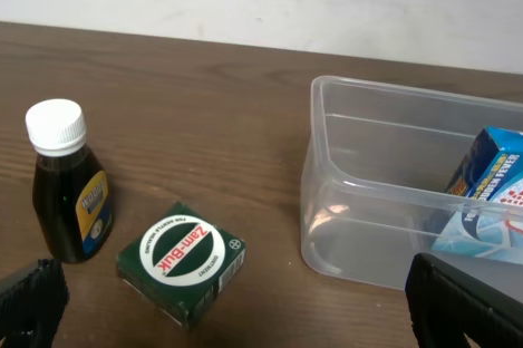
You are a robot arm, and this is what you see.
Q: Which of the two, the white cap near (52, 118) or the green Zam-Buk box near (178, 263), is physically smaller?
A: the white cap
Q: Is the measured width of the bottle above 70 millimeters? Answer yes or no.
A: no
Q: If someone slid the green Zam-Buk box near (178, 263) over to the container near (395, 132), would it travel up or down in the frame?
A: up
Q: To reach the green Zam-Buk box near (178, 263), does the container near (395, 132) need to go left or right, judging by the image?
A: left
